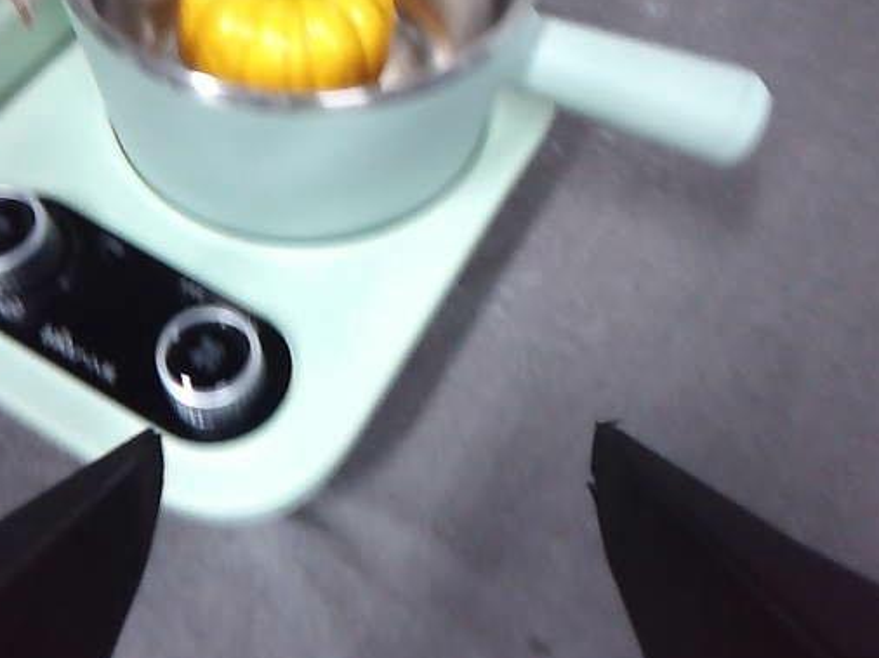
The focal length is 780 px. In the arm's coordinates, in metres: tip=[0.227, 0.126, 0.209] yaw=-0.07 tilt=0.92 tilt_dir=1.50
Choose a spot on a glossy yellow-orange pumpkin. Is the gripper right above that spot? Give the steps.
Glossy yellow-orange pumpkin: at (287, 6)
Going straight down, the gripper lands at: (364, 620)
Error right in the image ≈ -0.032 m
Error up in the image ≈ 0.182 m
Image right, in the arm's axes = (cos(yaw), sin(yaw)) = (cos(-0.07), sin(-0.07)) = (0.998, -0.070)
Image up, in the arm's axes = (-sin(yaw), cos(yaw)) = (0.070, 0.998)
Move = error right · image right + error up · image up = -0.032 · (0.998, -0.070) + 0.182 · (0.070, 0.998) = (-0.019, 0.184) m
Goal = tip + move = (0.227, 0.126) + (-0.019, 0.184) = (0.208, 0.310) m
Distance to move = √((-0.019)² + 0.184²) = 0.185 m
Lined up (within 0.02 m)? 0.185 ≥ 0.02, so no
